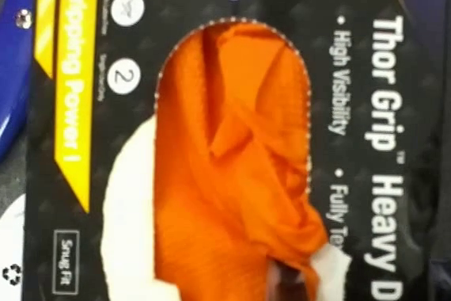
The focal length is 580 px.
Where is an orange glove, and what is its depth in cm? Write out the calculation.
Location: (236, 216)
Edges: (154, 177), (307, 177)
Span in pixels = 307 − 154 = 153 px
Real span ≈ 4.8 cm
Distance from the camera = focal length × real span ÷ span in pixels = 580 × 4.8 ÷ 153 = 18.2 cm
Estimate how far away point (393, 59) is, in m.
0.177
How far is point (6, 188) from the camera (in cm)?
28.2
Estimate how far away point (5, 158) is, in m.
0.282
